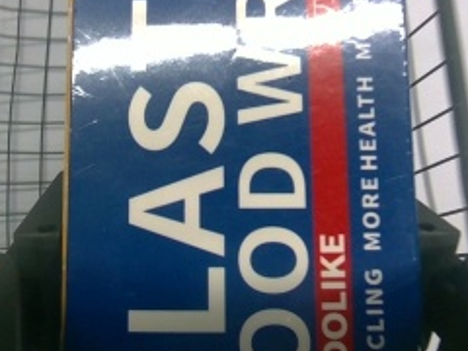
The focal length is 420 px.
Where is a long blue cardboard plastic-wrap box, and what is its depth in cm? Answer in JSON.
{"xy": [242, 324], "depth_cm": 7.0}
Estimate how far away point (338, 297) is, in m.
0.070
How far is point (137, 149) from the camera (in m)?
0.073
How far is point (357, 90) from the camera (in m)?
0.073
